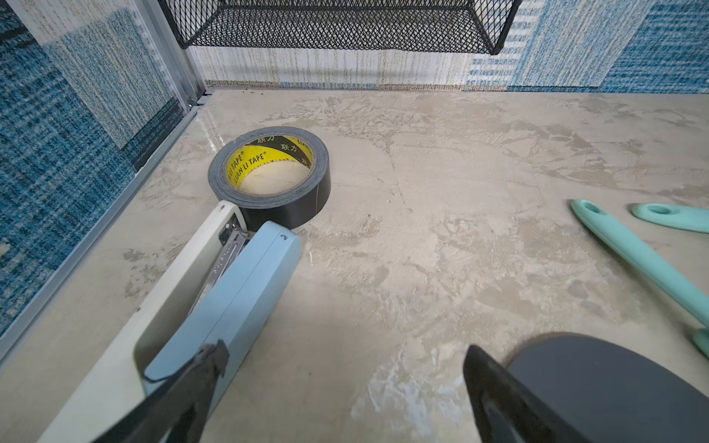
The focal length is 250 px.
Input: What distance is the point at x=147, y=137 from the camera at (m)?
Output: 0.352 m
Input: Is the gap between the camera and the point at x=68, y=228 smaller than 0.17 m?
Output: Nope
Input: Using depth, how far is the point at x=147, y=137 from the point at x=131, y=183 (m)?
Output: 0.071 m
